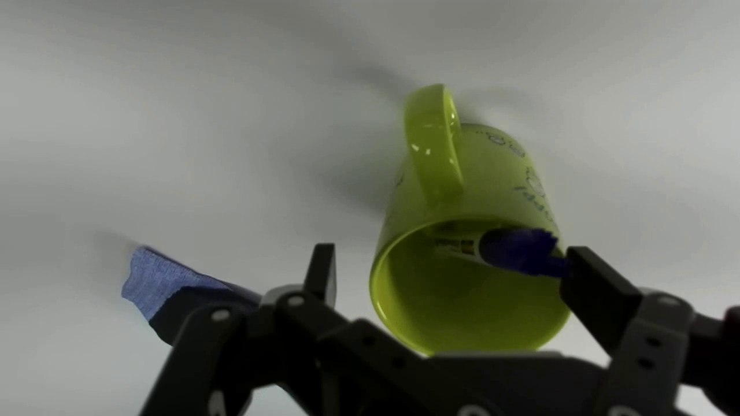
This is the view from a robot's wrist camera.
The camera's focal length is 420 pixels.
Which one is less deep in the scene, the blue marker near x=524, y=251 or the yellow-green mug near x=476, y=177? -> It looks like the blue marker is nearer.
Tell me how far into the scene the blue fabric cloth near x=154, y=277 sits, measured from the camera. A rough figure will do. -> Around 349mm.
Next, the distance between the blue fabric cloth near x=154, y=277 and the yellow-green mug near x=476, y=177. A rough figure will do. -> Estimated: 287mm.
